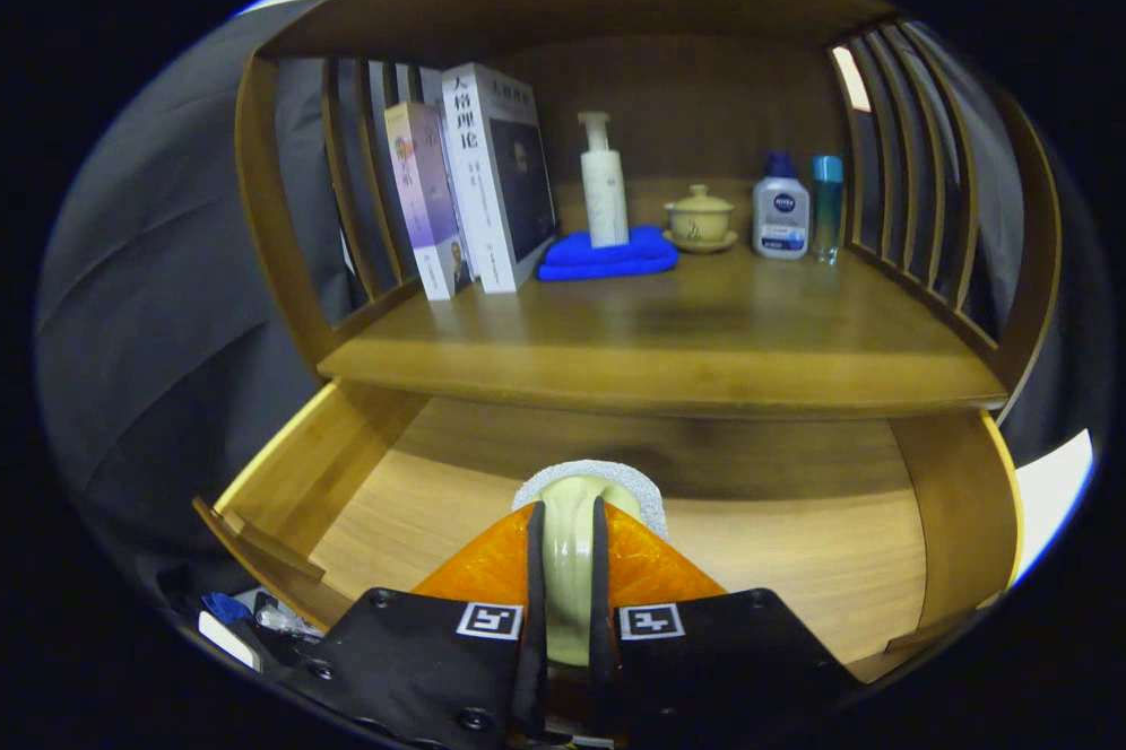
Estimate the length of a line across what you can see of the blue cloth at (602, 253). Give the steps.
Physical size ≈ 12.7 cm
Opposite edges: (545, 259), (673, 247)
Size in the image = √((673 − 545)² + (259 − 247)²) = 129 px
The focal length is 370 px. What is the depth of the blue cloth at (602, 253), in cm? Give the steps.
Distance from the camera = focal length × physical size / size in the image = 370 × 12.7 / 129 = 36.4 cm
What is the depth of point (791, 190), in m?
0.302
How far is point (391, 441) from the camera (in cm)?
31.8
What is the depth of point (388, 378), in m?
0.240
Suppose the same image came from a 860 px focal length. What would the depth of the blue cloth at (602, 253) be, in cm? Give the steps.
Distance from the camera = focal length × physical size / size in the image = 860 × 12.7 / 129 = 84.7 cm
